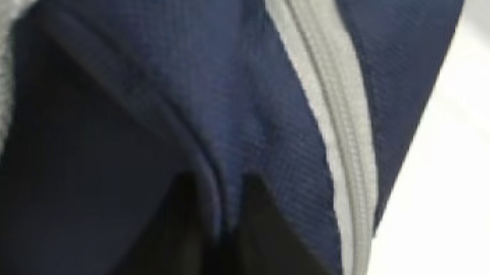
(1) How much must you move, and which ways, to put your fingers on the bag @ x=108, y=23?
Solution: To get to the bag: 2 centimetres left, 4 centimetres up and 0 centimetres back.
